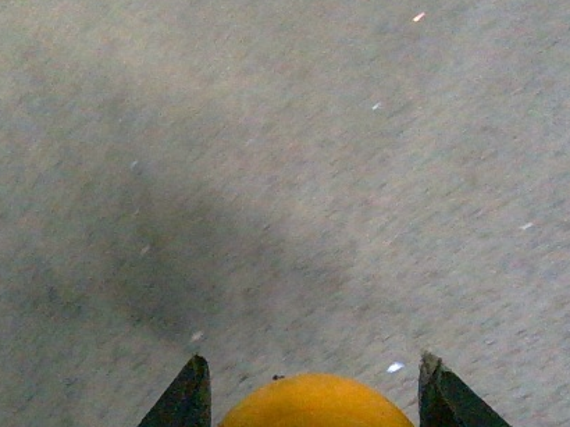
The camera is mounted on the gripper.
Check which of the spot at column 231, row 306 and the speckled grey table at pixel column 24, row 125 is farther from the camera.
speckled grey table at pixel column 24, row 125

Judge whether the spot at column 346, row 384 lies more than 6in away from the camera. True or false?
False

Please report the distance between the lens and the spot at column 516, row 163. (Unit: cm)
33.9

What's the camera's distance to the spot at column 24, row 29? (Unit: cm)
38.7

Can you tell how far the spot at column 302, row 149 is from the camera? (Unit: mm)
337

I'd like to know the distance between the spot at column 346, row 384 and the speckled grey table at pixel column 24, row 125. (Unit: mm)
314

